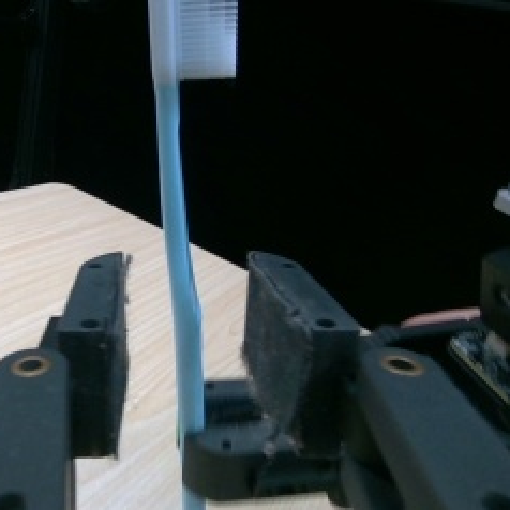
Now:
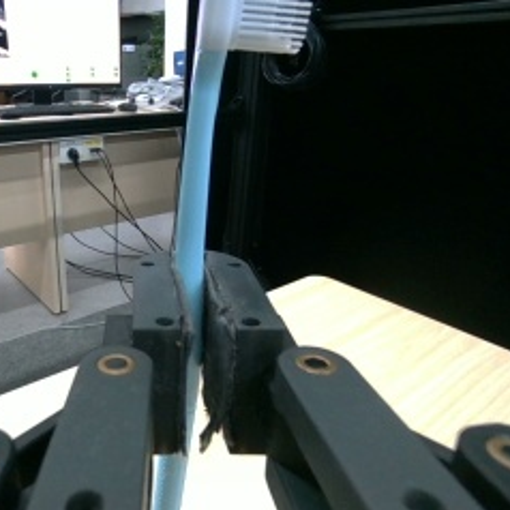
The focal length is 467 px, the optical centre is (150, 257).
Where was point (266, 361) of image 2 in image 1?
on the gripper
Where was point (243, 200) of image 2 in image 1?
[32, 124]
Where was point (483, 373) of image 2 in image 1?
hidden
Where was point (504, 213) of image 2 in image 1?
[251, 153]
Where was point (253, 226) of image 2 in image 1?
[44, 154]
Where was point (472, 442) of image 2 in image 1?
on the gripper
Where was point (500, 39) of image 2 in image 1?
out of view
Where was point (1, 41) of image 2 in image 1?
out of view
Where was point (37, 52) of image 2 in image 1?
out of view
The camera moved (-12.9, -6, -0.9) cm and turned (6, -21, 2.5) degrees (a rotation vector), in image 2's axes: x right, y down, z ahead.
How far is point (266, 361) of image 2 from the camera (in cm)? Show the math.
Match in image 1: it moves with the camera, so can't triangulate
Estimated depth ≈ 7.9 cm
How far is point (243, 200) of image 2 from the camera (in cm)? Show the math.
Match in image 1: (32, 124)
Lens distortion: small
Without the rotation = (32, 124) rotated by (-6, 21, -2.5) degrees = (202, 180)
Parallax in x = 202 - 243 = -41 px
Pixels from centre = 202 - 150 = 52 px
Depth = (focal length · move right - pixels from centre · move ahead) / parallax = (467 · (-12.9) - 52 · (-0.9)) / (-41) = (-6024.3 - (-46.8)) / (-41) = -5977.5 / (-41) = 145.8 cm
